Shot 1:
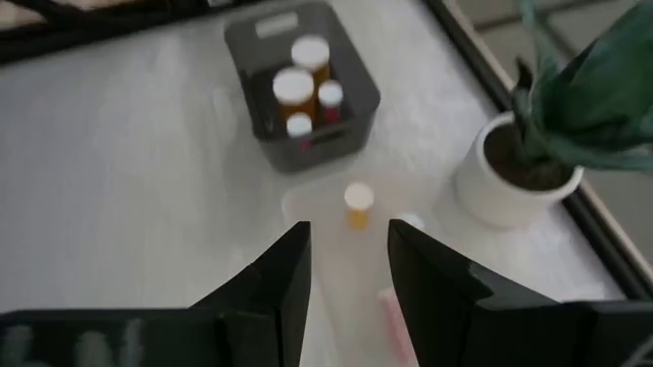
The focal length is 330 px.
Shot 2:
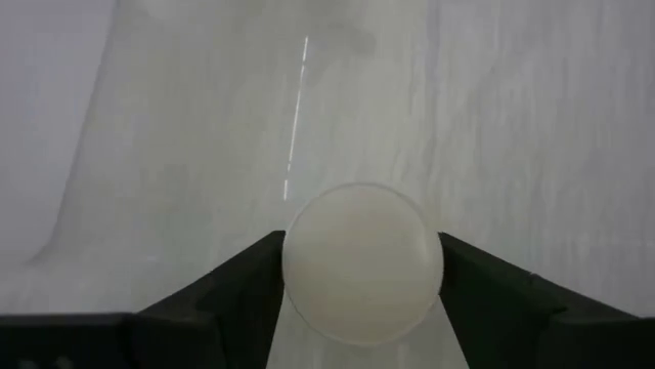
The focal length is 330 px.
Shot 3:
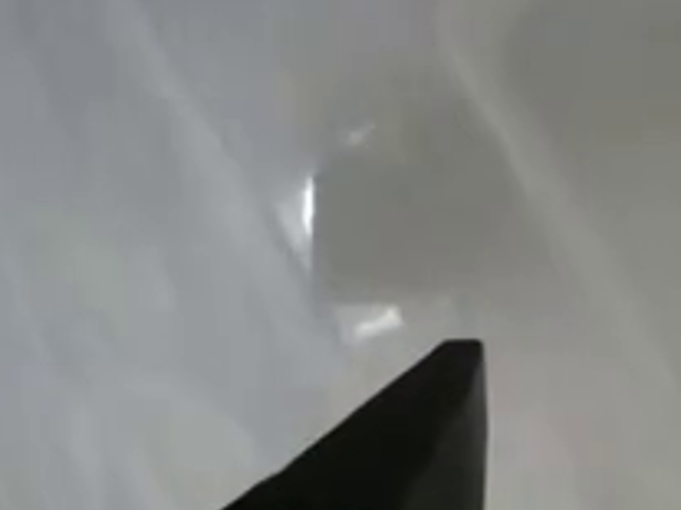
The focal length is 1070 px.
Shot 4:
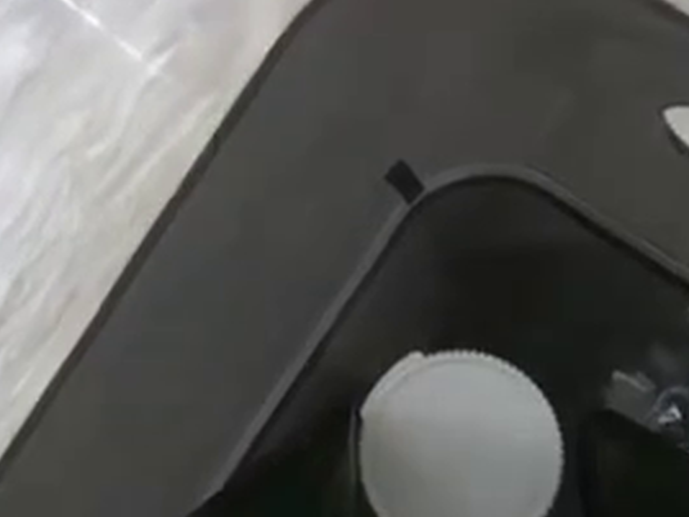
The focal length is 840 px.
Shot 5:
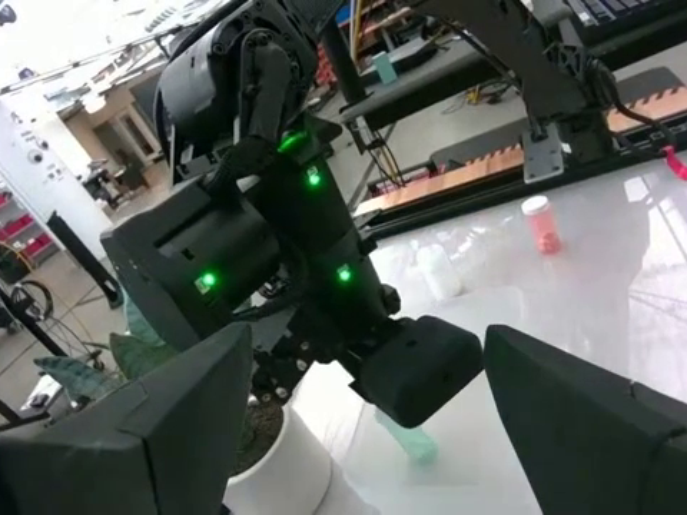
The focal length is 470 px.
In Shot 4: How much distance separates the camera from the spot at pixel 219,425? 17.2 centimeters
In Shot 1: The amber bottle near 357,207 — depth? 30.5 centimeters
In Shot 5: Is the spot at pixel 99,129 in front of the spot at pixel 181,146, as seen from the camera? no
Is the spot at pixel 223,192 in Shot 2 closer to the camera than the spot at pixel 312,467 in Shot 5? yes
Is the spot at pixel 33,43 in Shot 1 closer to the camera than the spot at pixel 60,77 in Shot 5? yes
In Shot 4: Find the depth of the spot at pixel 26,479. 18.1 centimeters
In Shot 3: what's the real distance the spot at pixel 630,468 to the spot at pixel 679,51 10.1 centimeters
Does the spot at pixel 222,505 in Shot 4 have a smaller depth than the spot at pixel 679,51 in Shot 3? yes
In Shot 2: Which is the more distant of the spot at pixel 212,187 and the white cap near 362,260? the spot at pixel 212,187
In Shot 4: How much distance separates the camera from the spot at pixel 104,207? 18.2 centimeters
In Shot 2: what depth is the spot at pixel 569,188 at 15.5 centimeters
